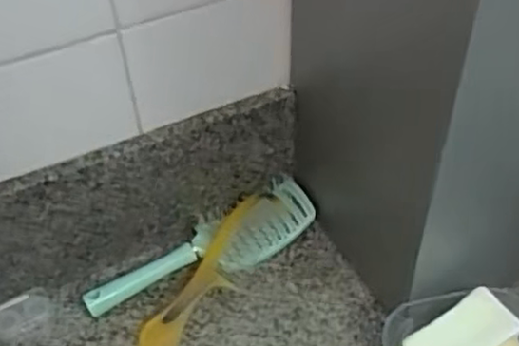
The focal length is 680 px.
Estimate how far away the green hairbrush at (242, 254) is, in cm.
71.7
